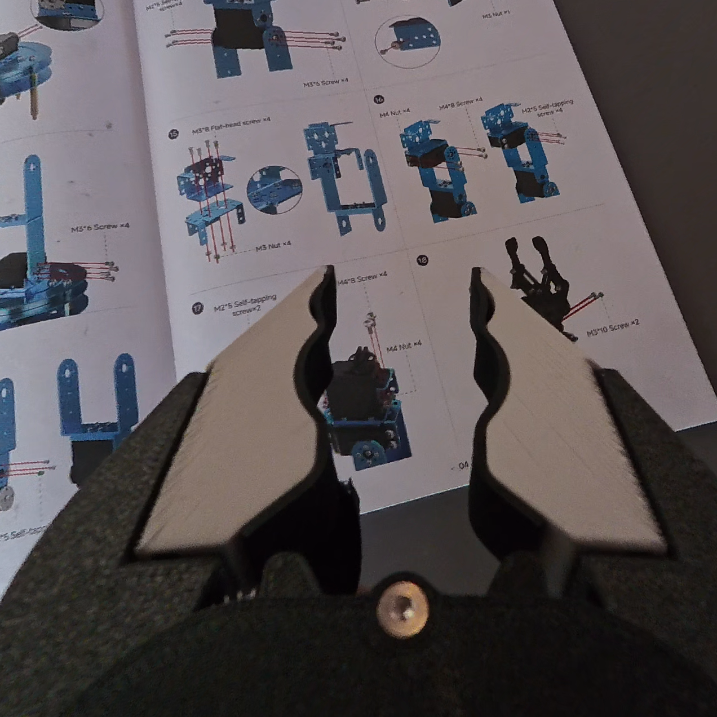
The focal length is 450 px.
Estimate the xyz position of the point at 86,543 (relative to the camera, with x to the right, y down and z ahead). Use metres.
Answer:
(-0.036, 0.024, 0.069)

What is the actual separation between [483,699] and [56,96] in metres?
0.269

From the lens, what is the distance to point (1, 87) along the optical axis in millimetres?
216

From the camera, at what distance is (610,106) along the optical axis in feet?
0.636

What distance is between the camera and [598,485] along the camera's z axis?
68 mm

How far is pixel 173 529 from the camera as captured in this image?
70 millimetres

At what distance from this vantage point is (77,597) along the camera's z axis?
0.064 m

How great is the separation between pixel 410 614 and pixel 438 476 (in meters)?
0.127

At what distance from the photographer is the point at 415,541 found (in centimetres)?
17.7

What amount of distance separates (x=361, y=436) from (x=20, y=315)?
14.6 cm

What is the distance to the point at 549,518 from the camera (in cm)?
6.5

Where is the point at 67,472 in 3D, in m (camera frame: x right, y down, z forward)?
(-0.106, 0.041, 0.188)

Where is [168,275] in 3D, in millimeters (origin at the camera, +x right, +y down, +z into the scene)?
(-78, -37, 201)

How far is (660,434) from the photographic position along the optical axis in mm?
74

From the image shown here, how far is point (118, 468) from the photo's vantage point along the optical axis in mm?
79
